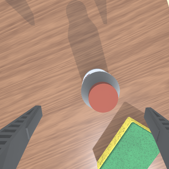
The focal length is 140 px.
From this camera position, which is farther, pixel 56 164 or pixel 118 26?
pixel 56 164

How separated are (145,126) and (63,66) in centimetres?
17.8

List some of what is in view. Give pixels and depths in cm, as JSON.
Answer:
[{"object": "bottle", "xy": [100, 90], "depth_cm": 14.2}, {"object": "sponge", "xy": [130, 148], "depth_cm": 23.4}]

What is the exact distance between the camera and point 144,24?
0.748 ft

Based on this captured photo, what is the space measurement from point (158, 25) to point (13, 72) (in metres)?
0.252

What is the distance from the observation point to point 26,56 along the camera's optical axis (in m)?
0.241

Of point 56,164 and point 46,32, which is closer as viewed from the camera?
point 46,32

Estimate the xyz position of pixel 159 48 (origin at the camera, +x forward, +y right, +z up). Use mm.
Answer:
(234, 126, 60)

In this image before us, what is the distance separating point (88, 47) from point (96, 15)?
51 mm

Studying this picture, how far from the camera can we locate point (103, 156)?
10.13 inches

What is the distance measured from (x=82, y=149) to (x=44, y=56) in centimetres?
18.0

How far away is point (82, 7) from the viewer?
0.227m

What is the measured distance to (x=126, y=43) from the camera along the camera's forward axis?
23.4 centimetres

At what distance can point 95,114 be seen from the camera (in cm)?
25.6

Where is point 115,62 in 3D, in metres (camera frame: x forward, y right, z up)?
(0.240, 0.053, 0.037)

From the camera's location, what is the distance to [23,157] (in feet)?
0.893

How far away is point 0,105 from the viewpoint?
0.840ft
